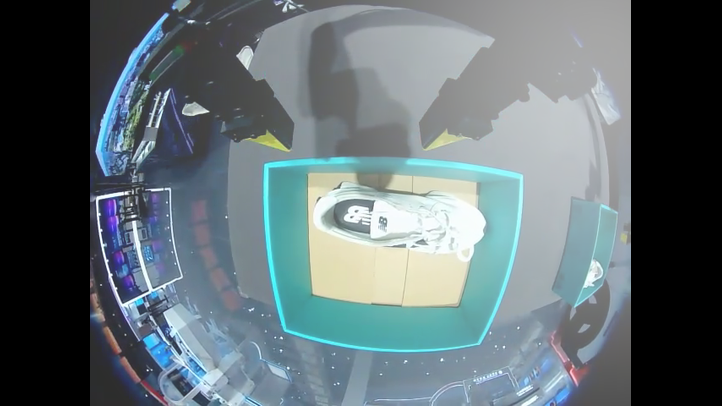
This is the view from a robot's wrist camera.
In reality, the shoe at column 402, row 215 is 7.3 cm wide.
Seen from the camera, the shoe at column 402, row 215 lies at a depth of 24.3 cm.
